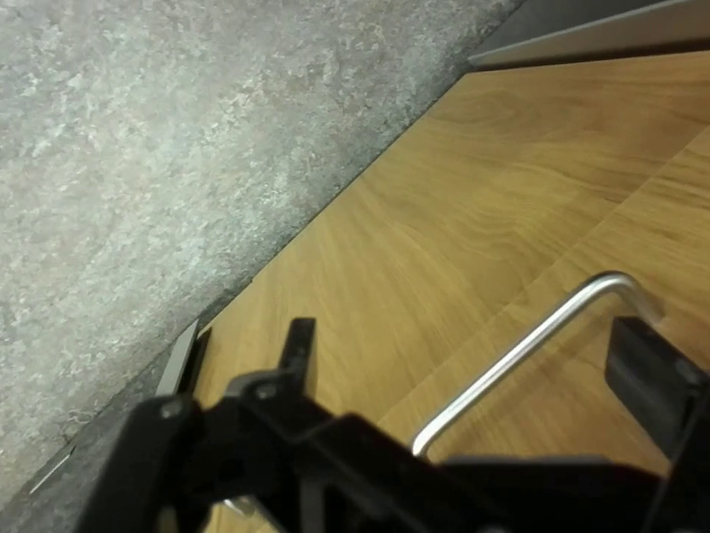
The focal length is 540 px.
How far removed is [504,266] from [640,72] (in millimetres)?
191

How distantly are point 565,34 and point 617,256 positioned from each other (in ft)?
1.152

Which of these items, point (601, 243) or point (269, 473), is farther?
point (601, 243)

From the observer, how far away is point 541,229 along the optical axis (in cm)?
34.4

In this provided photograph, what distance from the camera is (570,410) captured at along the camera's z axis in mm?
207

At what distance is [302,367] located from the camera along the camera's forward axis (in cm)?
12.7

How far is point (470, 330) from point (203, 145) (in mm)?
702

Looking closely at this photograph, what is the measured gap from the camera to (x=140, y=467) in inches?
3.64

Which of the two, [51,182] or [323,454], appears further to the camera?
[51,182]

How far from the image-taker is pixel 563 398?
0.702 ft

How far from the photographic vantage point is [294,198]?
948 millimetres

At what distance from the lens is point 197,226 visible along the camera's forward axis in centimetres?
93.7

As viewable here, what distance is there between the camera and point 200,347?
765 millimetres

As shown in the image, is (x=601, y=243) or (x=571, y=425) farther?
(x=601, y=243)

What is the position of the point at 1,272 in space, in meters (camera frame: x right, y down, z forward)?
(-0.596, 0.011, 0.917)

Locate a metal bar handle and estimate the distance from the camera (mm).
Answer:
[517,354], 230 mm

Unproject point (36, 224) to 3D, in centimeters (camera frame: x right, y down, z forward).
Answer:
(-52.7, -6.9, 90.0)
